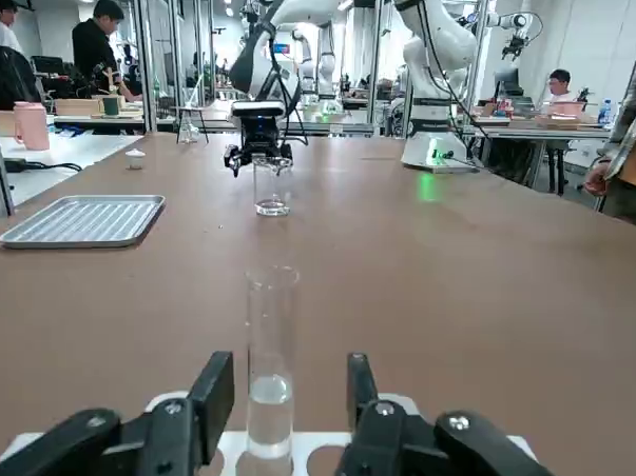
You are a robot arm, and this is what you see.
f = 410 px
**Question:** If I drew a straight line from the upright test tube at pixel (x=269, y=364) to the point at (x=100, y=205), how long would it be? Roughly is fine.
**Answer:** 76 centimeters

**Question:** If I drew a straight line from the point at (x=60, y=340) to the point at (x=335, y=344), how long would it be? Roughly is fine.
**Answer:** 27 centimeters

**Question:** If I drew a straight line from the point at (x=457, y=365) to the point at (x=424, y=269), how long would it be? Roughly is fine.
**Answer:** 21 centimeters

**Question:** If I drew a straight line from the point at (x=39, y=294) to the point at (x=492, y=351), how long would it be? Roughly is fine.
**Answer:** 50 centimeters

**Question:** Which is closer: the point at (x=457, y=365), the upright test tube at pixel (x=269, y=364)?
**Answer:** The upright test tube at pixel (x=269, y=364)

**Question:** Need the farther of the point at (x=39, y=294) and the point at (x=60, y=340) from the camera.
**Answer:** The point at (x=39, y=294)

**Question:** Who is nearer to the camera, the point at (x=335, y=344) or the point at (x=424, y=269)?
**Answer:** The point at (x=335, y=344)

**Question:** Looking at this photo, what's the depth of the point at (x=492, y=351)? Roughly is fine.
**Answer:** 41 centimeters

